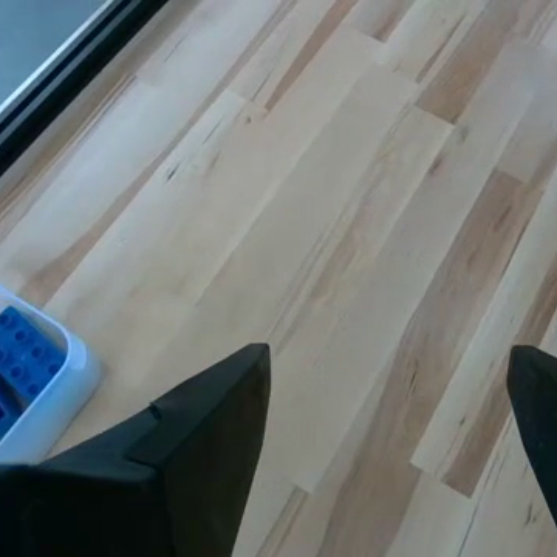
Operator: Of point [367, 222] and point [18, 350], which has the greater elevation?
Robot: Point [18, 350]
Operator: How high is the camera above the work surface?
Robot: Approximately 33.7 centimetres
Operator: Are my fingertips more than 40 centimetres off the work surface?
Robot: No
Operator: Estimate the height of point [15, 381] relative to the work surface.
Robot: Approximately 2.3 centimetres
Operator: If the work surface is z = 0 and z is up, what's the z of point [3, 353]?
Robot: Approximately 2.5 centimetres
